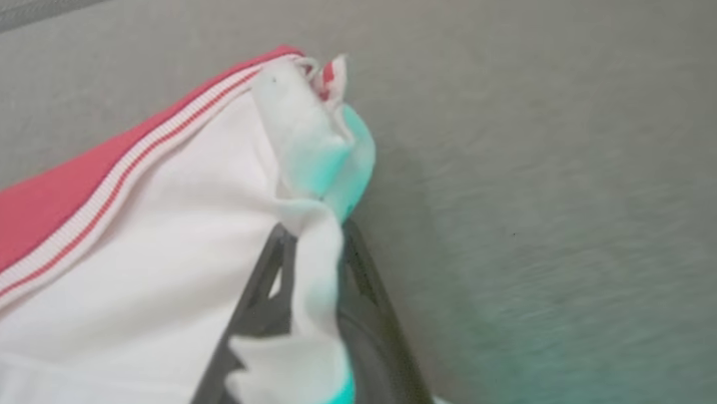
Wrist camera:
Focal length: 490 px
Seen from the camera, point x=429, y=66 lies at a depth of 0.188 m.
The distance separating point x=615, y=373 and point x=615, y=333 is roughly 0.010 m.
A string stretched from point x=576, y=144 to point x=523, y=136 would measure 0.015 m.
